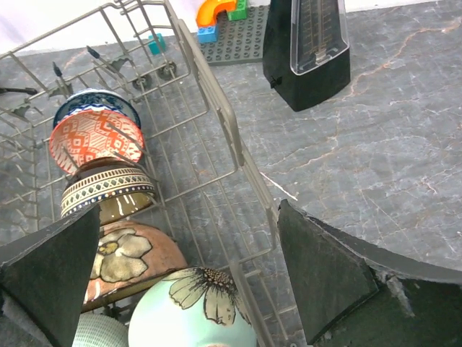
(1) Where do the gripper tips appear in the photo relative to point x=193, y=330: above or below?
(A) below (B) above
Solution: B
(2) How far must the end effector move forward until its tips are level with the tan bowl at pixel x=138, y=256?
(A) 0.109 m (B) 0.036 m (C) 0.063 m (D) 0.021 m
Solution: B
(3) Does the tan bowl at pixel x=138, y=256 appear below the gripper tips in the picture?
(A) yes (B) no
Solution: A
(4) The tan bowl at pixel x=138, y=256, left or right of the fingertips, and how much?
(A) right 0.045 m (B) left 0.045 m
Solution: B
